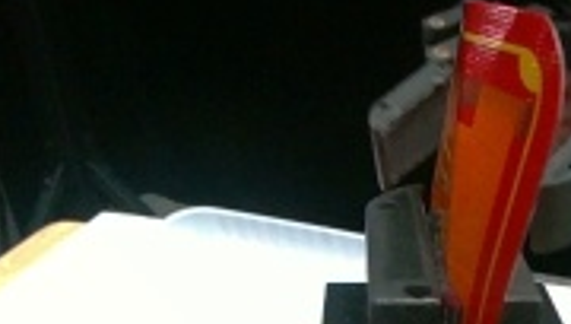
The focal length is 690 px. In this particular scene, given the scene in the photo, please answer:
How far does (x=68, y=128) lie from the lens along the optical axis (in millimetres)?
1562

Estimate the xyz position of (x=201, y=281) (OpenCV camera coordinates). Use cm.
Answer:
(-6.4, 9.4, 54.4)

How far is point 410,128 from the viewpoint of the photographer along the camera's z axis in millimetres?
213

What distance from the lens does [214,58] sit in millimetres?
1312

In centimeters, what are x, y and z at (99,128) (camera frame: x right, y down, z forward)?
(-39.3, -6.7, 155.2)

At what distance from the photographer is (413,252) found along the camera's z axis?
90 millimetres

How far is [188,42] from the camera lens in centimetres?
133.2

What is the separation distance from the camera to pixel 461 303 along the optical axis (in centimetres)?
7.8

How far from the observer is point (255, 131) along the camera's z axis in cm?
132.0

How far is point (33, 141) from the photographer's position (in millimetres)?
1665

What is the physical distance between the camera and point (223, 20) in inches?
50.03
